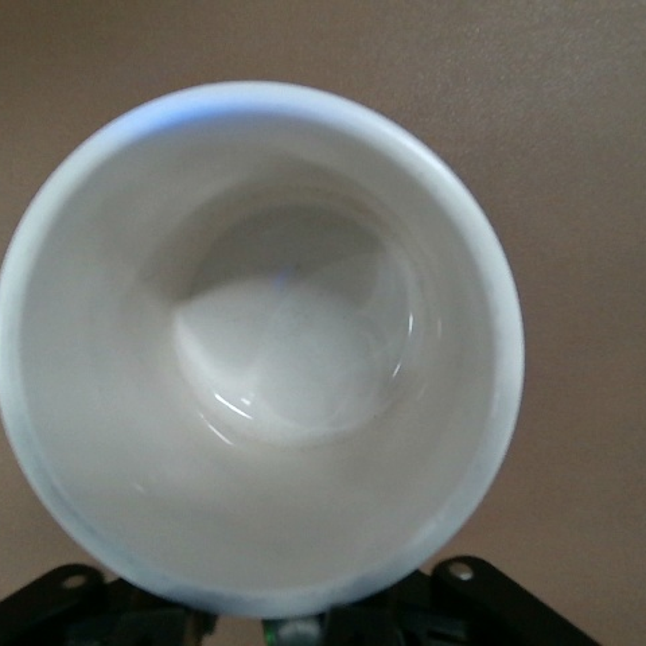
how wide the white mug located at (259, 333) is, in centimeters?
Approx. 9.8 cm
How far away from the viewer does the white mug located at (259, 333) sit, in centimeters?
Approx. 16.3 cm
